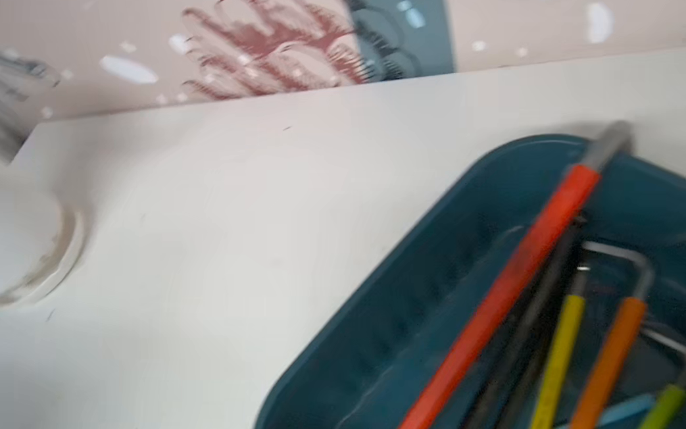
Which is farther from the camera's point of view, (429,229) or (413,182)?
(413,182)

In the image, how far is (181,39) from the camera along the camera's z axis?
484 millimetres

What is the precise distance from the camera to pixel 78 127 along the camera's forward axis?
582mm

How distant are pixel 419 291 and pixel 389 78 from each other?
241mm

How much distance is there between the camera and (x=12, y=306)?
43.7cm

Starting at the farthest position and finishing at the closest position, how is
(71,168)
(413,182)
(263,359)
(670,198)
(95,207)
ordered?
(71,168), (95,207), (413,182), (263,359), (670,198)

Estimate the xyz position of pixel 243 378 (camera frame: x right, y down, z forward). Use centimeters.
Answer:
(-6.9, 10.9, 30.6)

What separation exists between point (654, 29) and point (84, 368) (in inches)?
20.41

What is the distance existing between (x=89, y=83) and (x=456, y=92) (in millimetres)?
437

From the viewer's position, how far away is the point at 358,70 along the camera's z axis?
0.45m

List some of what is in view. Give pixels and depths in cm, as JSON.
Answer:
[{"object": "red-sleeved hex key", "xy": [492, 326], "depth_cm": 22.5}, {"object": "white table", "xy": [81, 422], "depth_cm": 33.4}]

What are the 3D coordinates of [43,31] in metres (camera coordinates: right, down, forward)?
(-0.326, -0.182, 0.530)

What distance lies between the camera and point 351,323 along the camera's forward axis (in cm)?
24.1

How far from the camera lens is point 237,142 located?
0.46m

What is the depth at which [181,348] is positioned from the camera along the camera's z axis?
33.9 cm

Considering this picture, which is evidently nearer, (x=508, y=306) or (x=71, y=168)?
(x=508, y=306)

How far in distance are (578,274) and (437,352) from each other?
9.3cm

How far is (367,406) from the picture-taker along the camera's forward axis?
0.862 feet
